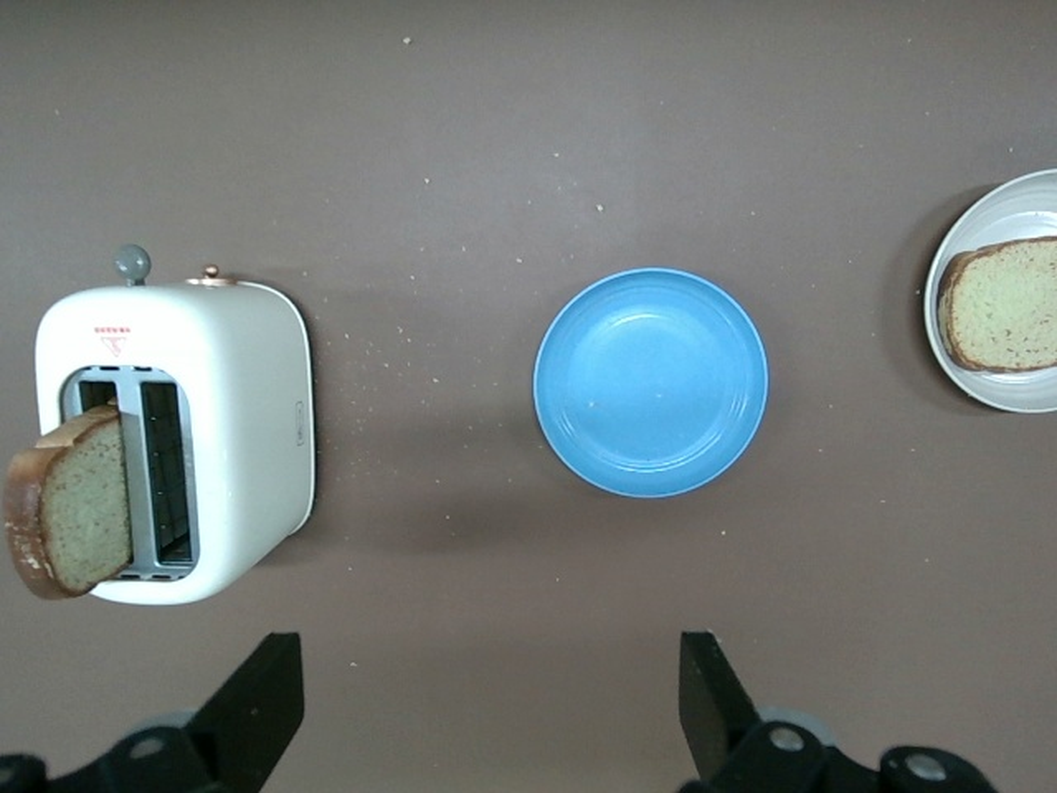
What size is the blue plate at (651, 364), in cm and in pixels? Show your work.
True span ≈ 19.9 cm
Opposite edges: (534, 382), (767, 382)
Span in the image = 767 - 534 = 233 px
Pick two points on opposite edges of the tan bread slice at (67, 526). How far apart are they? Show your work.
True span ≈ 10.3 cm
Opposite edges: (59, 428), (74, 595)
Span in the image = √((74 - 59)² + (595 - 428)²) = 168 px
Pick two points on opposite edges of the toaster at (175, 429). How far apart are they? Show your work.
True span ≈ 21.8 cm
Opposite edges: (169, 284), (183, 601)
Span in the image = √((183 - 169)² + (601 - 284)²) = 317 px
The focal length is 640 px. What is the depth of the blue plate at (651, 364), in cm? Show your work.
Depth = focal length × true span / span in the image = 640 × 19.9 / 233 = 54.7 cm
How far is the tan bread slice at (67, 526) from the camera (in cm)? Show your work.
Depth = focal length × true span / span in the image = 640 × 10.3 / 168 = 39.2 cm
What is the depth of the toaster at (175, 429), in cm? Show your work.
Depth = focal length × true span / span in the image = 640 × 21.8 / 317 = 44.0 cm
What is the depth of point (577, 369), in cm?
56.1
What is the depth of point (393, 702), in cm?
63.3
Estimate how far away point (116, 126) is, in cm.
54.2
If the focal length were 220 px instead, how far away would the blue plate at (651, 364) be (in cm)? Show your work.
Depth = focal length × true span / span in the image = 220 × 19.9 / 233 = 18.8 cm
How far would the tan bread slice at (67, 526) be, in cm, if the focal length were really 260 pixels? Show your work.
Depth = focal length × true span / span in the image = 260 × 10.3 / 168 = 15.9 cm
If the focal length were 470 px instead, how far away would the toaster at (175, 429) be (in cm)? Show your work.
Depth = focal length × true span / span in the image = 470 × 21.8 / 317 = 32.3 cm
